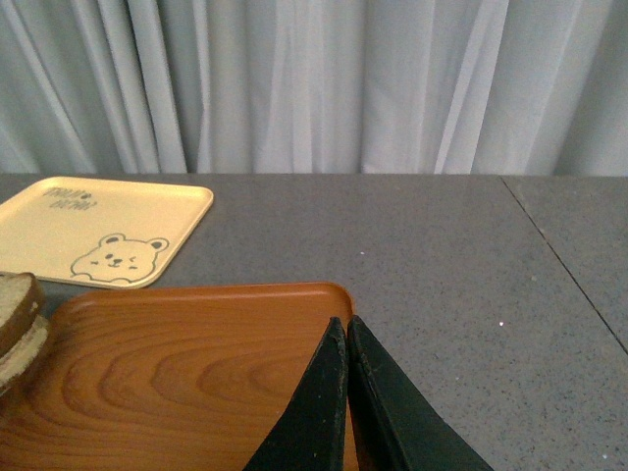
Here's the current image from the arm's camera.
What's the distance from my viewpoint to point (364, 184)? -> Approx. 63.8 cm.
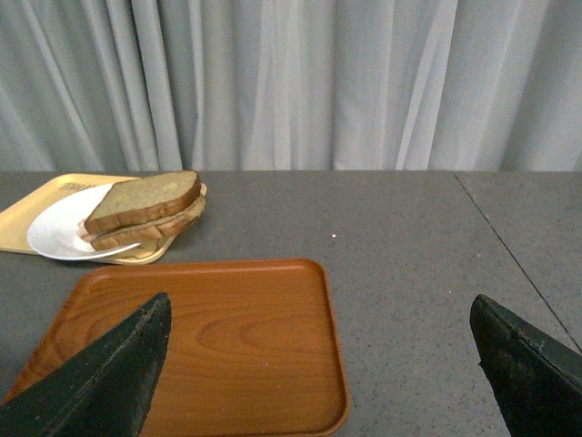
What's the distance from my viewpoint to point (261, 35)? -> Approx. 56.0 cm.
